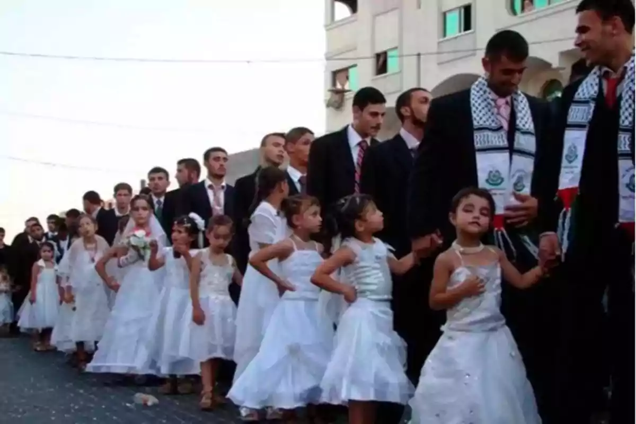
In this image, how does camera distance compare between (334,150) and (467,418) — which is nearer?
(467,418)

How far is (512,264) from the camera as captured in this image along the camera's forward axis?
5484 millimetres

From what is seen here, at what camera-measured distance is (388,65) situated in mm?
35625

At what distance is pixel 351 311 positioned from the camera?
6.21 meters

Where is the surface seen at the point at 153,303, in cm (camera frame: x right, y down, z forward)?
(-156, 88, 1053)

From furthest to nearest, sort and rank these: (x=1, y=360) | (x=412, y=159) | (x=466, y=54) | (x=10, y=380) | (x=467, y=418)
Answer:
(x=466, y=54), (x=1, y=360), (x=10, y=380), (x=412, y=159), (x=467, y=418)

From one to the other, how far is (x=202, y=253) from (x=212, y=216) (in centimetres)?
49

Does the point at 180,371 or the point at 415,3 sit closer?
the point at 180,371

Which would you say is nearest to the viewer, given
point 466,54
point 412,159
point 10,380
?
point 412,159

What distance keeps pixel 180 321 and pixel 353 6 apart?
31132 mm

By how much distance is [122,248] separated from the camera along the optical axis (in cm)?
1077

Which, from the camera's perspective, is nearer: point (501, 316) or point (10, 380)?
point (501, 316)

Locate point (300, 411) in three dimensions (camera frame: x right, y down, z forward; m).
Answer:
(-0.13, 1.47, 8.16)

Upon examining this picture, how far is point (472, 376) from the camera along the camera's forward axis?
515 cm

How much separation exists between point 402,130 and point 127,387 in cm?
428

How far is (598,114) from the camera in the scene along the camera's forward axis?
15.2 feet

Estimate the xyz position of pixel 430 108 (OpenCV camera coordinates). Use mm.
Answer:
(578, -531, 5668)

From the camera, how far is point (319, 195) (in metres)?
7.38

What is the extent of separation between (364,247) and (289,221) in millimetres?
1084

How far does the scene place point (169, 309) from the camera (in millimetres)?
9500

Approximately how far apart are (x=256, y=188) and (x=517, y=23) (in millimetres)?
21180

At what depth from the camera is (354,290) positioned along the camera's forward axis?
6.22 m

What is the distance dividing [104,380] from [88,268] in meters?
1.84
